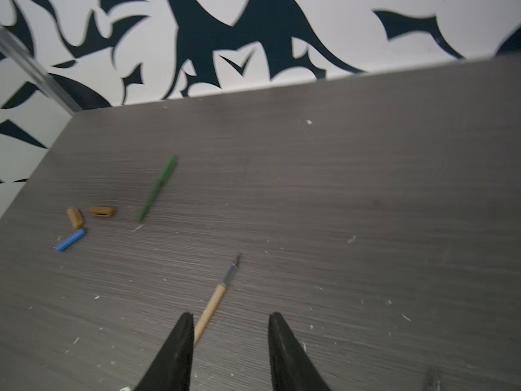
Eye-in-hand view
Input: A vertical line sweeps across the photo from left to right. Which does it reach last, the tan pen at (212, 306) or the blue cap at (70, 239)?
Output: the tan pen
Input: After applying np.flipud to the image, which would appear lower, the tan pen at (212, 306) or the blue cap at (70, 239)?
Output: the blue cap
Input: A laser rangefinder at the camera fires one pulse that strikes both the tan pen at (212, 306) and the blue cap at (70, 239). Does the reflection off the tan pen at (212, 306) come back later?
Output: no
Input: Rotating the picture 90 degrees counterclockwise, which would sit farther left, the tan pen at (212, 306) or the blue cap at (70, 239)?
Output: the blue cap
Input: If the camera moved only as far as the blue cap at (70, 239) is away, would it still fall short of the tan pen at (212, 306)?
Output: no
